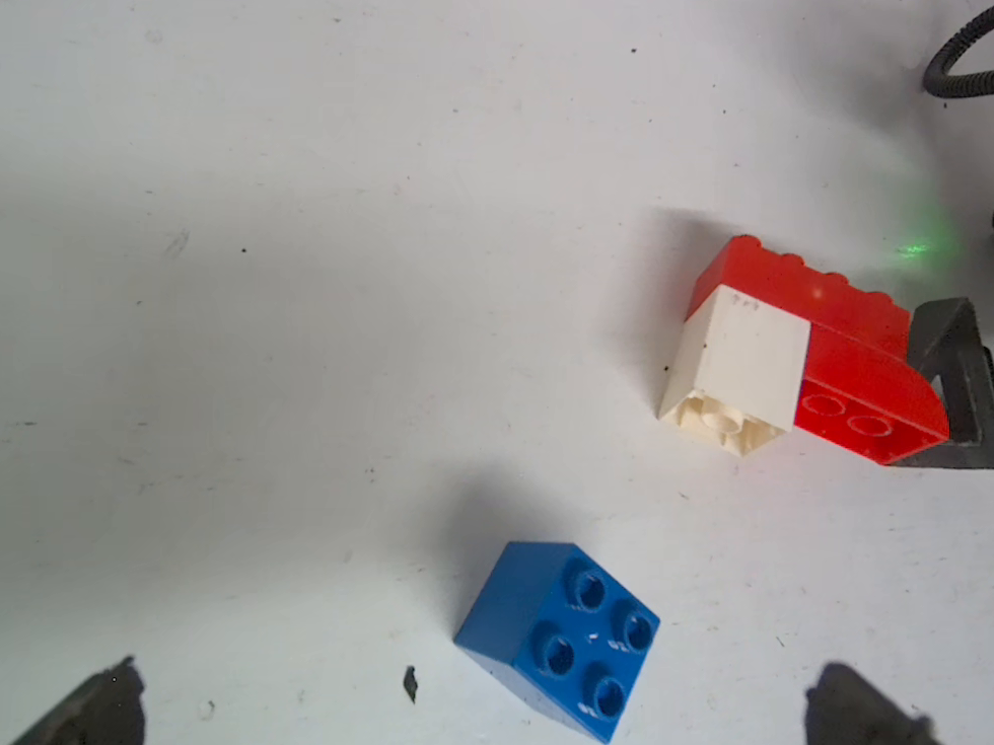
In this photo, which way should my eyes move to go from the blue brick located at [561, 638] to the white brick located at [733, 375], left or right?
right

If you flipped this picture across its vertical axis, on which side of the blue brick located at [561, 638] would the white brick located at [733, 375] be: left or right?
left

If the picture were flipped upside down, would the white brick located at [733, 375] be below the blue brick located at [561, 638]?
yes

